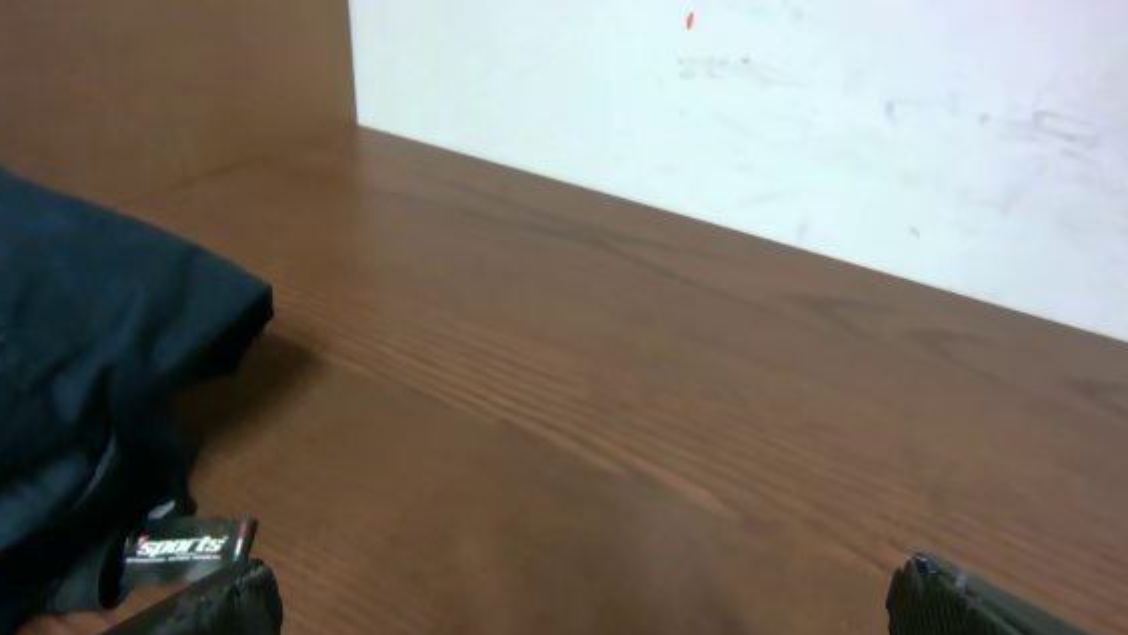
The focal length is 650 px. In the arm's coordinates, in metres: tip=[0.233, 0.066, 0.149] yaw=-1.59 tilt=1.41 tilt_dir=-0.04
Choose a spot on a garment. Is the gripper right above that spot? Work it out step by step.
Garment: at (53, 371)
Spot straight below the gripper: below the picture
Error right in the picture ≈ -0.186 m
Error up in the picture ≈ 0.130 m
Picture right, in the arm's axes = (cos(yaw), sin(yaw)) = (cos(-1.59), sin(-1.59)) = (-0.019, -1.000)
Picture up, in the arm's axes = (-sin(yaw), cos(yaw)) = (1.000, -0.019)
Move = error right × picture right + error up × picture up = -0.186 × (-0.019, -1.000) + 0.130 × (1.000, -0.019) = (0.134, 0.184) m
Goal = tip + move = (0.233, 0.066) + (0.134, 0.184) = (0.367, 0.250) m
Distance to move = √(0.134² + 0.184²) = 0.228 m
Lined up (within 0.02 m)? 0.228 ≥ 0.02, so no
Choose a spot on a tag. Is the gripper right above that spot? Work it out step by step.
Tag: at (189, 545)
Spot straight below the gripper: below the picture
Error right in the picture ≈ -0.145 m
Error up in the picture ≈ 0.117 m
Picture right, in the arm's axes = (cos(yaw), sin(yaw)) = (cos(-1.59), sin(-1.59)) = (-0.019, -1.000)
Picture up, in the arm's axes = (-sin(yaw), cos(yaw)) = (1.000, -0.019)
Move = error right × picture right + error up × picture up = -0.145 × (-0.019, -1.000) + 0.117 × (1.000, -0.019) = (0.120, 0.143) m
Goal = tip + move = (0.233, 0.066) + (0.120, 0.143) = (0.353, 0.209) m
Distance to move = √(0.120² + 0.143²) = 0.187 m
Lined up (within 0.02 m)? 0.187 ≥ 0.02, so no
